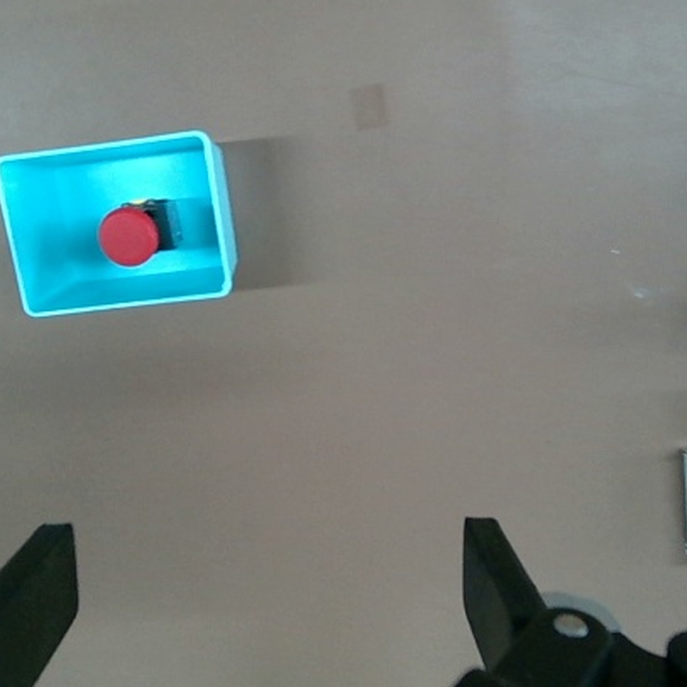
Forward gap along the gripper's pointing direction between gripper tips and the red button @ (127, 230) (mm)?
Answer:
264 mm
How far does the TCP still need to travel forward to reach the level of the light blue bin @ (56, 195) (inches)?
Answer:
13.2 in
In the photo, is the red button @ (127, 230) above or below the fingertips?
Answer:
above
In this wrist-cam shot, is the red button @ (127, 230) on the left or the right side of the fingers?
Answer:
left
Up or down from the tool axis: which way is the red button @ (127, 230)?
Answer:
up
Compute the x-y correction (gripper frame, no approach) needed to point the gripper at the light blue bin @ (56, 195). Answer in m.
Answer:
left by 0.184 m, up by 0.103 m
